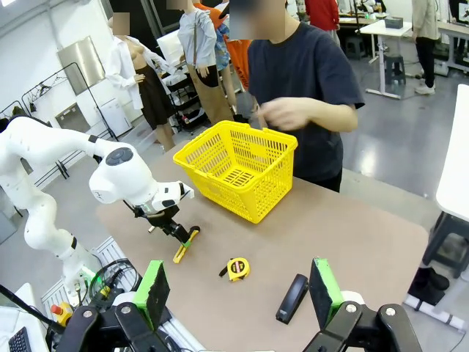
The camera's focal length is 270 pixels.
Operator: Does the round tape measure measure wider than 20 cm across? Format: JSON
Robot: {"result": false}
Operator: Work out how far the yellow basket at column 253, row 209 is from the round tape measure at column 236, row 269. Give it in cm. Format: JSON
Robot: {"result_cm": 17.3}
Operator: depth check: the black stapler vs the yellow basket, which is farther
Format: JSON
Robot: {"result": "yellow basket"}
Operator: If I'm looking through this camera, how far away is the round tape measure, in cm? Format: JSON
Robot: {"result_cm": 68.4}
